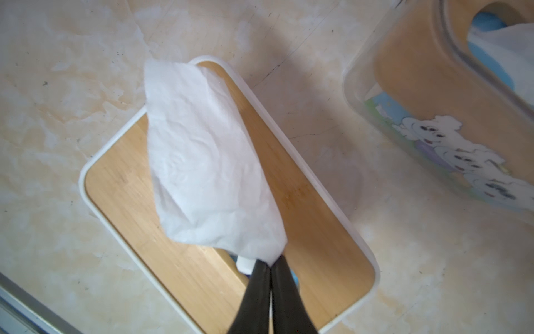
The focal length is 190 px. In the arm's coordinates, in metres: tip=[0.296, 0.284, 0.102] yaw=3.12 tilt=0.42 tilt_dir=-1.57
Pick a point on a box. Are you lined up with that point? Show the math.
Box: pixel (124, 185)
Where the gripper would land: (270, 215)
Offset right in the picture ≈ -0.091 m
Offset up in the picture ≈ 0.036 m
Picture right, in the arm's axes = (cos(yaw), sin(yaw)) = (cos(3.12), sin(3.12)) = (-1.000, 0.022)
Picture up, in the arm's axes = (-sin(yaw), cos(yaw)) = (-0.022, -1.000)
Move = offset right * picture right + offset up * picture up = -0.091 * (-1.000, 0.022) + 0.036 * (-0.022, -1.000) = (0.090, -0.038) m
Target = tip + move = (0.296, 0.284) + (0.090, -0.038) = (0.386, 0.246) m
Distance to move = sqrt(0.090^2 + (-0.038)^2) = 0.098 m
Lined up (within 0.02 m)? 0.098 >= 0.02, so no
